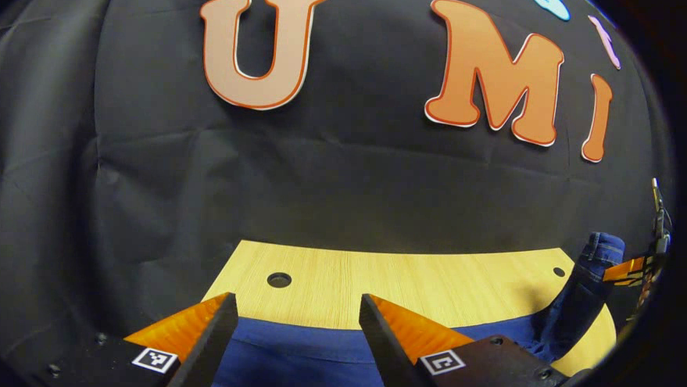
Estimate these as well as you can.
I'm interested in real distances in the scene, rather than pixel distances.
How long would a straight line from the spot at (197, 363) to the spot at (468, 48) be? No need to be exact. Say it as you would aloud. Fifty-seven centimetres
How long would a straight line from the spot at (142, 111) to the spot at (154, 256) be? No need to be exact. Say it as you would aloud. Forty-three centimetres
How long would a straight line from the spot at (122, 280) to the spot at (212, 105) be? No need to be exact. Say it as you would aloud. Sixty centimetres
Tell me which of the spot at (197, 363) and the spot at (122, 280) is more distant from the lens. The spot at (122, 280)
Please verify whether the lens is less than 20 centimetres from the spot at (154, 256). No
